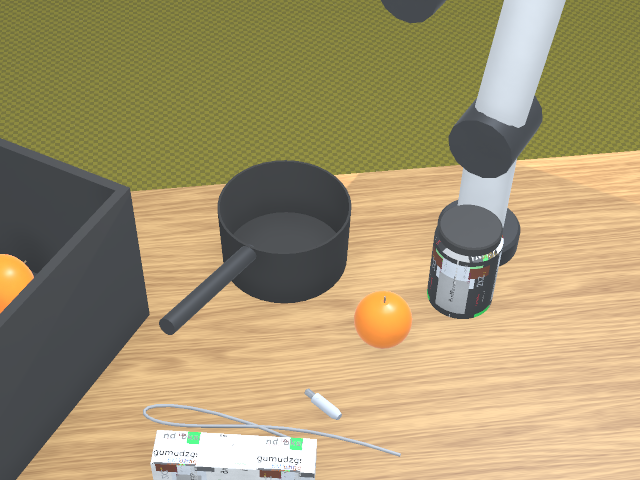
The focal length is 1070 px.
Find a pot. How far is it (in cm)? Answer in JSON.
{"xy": [276, 223], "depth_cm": 145.8}
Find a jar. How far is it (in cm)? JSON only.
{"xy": [465, 261], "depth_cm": 126.7}
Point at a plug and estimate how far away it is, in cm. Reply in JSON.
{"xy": [323, 404], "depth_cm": 124.2}
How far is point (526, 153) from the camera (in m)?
2.85
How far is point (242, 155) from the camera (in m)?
2.83
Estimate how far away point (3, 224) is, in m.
1.35
